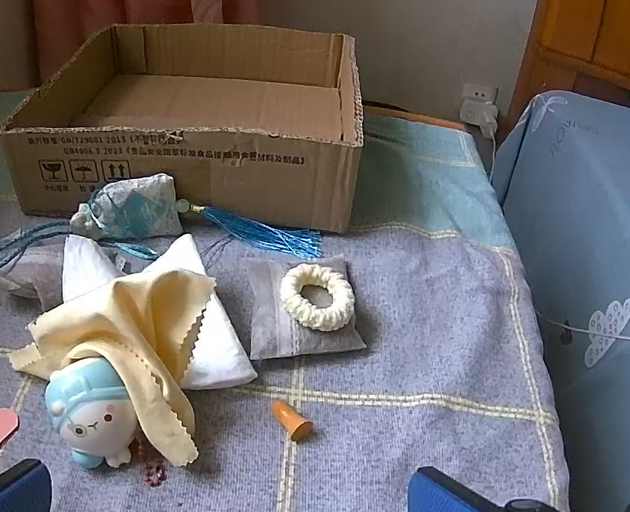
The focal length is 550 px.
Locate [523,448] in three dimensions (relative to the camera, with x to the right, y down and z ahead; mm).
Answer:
(122, 103, 286)

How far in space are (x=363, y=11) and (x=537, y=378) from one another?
1.032 metres

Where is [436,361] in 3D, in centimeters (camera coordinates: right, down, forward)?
(7.3, 6.1, 32.4)

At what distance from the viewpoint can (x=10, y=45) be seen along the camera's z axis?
2.265ft

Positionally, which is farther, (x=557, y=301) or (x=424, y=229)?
(x=557, y=301)

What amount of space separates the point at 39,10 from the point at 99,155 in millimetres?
550

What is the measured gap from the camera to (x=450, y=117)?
132.2 cm

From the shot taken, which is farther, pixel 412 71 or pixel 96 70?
pixel 412 71

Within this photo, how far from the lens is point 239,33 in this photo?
54.0 centimetres

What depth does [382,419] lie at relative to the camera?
0.951ft

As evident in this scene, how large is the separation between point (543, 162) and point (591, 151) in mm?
138

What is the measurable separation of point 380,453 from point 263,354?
85 mm

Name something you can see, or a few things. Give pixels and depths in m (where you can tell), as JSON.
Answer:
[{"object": "open cardboard box", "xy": [191, 156], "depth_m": 0.360}, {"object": "yellow cloth", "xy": [131, 320], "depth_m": 0.238}, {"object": "orange earplug", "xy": [291, 419], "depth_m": 0.274}, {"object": "white hair tie", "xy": [317, 296]}, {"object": "teal tassel sachet", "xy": [131, 212], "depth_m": 0.364}, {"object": "blue-and-white plush toy", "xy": [94, 417], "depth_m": 0.230}]

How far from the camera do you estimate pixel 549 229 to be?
94.4cm

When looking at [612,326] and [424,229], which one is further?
[612,326]

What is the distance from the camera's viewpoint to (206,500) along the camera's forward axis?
0.802ft

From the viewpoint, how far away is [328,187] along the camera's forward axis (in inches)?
14.80

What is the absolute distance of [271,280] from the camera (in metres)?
0.343
